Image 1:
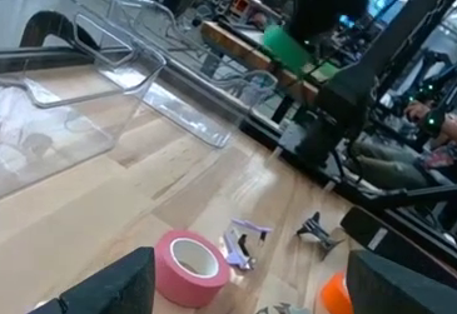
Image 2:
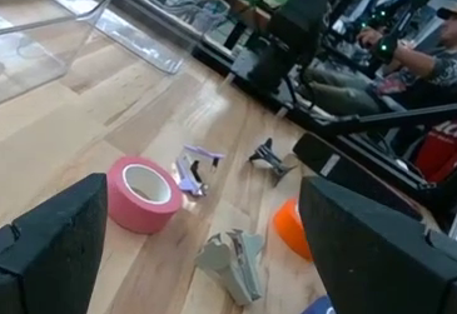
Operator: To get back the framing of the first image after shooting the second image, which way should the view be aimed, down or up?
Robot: Up.
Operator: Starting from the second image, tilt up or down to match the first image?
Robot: Up.
